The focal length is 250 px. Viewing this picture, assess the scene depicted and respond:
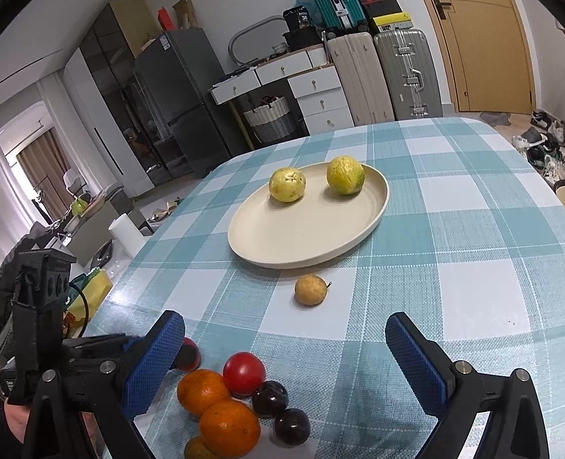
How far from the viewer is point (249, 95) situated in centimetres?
185.6

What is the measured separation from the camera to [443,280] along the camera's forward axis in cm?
17.1

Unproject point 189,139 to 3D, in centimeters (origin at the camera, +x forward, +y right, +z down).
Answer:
(214.7, -88.9, -88.0)

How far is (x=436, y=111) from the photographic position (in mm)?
1320

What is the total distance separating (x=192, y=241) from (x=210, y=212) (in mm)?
80

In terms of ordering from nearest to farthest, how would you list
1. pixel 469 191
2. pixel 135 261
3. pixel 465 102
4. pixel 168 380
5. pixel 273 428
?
pixel 273 428 < pixel 168 380 < pixel 469 191 < pixel 135 261 < pixel 465 102

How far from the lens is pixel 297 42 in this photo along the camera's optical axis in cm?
138.0

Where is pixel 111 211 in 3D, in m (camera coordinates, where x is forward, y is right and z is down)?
(1.128, -0.948, -0.120)

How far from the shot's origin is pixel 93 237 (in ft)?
3.231

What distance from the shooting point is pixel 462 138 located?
13.14 inches

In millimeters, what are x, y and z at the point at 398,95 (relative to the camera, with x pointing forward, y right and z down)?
(1355, 778, -925)

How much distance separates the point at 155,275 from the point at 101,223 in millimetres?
1034

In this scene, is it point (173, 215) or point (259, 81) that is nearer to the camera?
point (173, 215)

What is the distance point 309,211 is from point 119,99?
122.48 inches

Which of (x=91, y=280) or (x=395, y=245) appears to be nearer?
(x=395, y=245)

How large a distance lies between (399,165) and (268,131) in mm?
1670

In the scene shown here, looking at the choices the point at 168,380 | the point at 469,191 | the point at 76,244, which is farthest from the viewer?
the point at 76,244

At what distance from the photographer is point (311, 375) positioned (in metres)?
0.158

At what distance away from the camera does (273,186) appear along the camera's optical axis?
0.329m

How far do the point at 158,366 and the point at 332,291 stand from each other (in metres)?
0.164

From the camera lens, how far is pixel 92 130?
2.460 meters

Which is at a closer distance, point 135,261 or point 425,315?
point 425,315

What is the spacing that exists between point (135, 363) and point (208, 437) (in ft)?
0.300
